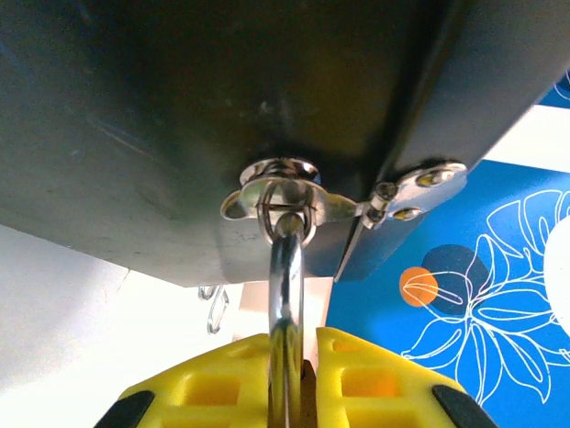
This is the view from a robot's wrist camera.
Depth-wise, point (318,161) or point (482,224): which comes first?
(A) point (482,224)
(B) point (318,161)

(B) point (318,161)

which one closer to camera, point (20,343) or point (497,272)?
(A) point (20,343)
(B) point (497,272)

(A) point (20,343)

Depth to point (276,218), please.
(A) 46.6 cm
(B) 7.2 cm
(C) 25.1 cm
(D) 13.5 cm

(B) 7.2 cm

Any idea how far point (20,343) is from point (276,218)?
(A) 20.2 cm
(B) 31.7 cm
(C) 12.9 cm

(C) 12.9 cm

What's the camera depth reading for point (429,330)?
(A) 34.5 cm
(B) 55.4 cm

(B) 55.4 cm

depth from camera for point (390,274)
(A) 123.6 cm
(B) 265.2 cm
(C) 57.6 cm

(C) 57.6 cm

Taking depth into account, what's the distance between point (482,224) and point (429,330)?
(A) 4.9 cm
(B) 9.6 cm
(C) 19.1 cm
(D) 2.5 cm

(C) 19.1 cm

